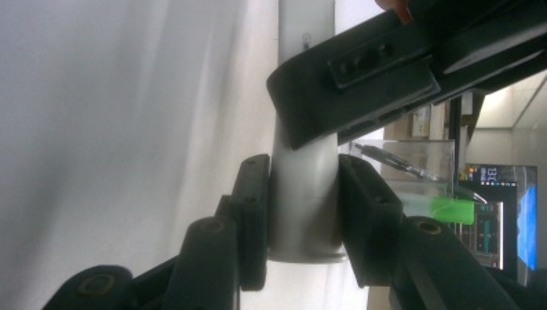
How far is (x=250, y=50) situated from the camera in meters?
0.159

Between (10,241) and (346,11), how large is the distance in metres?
0.314

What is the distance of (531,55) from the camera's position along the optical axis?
0.101 meters

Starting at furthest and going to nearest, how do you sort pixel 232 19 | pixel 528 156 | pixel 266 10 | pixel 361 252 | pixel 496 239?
pixel 528 156 > pixel 496 239 > pixel 266 10 > pixel 232 19 > pixel 361 252

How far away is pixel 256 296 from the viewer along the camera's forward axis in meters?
0.174

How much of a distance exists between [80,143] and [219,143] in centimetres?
6.2

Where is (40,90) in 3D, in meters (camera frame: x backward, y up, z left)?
(-0.078, 0.017, 0.060)

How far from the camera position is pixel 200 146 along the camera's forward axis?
0.424 feet

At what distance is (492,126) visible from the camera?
353.6 centimetres

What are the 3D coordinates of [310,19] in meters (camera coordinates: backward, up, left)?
(-0.088, 0.040, -0.011)

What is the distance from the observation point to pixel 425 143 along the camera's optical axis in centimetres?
28.9

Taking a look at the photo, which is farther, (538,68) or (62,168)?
(538,68)

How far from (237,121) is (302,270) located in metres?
0.138

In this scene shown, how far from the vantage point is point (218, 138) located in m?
0.139

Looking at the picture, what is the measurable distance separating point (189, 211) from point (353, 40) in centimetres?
9.0

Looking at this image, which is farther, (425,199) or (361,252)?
(425,199)

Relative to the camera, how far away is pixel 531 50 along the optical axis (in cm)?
10.0
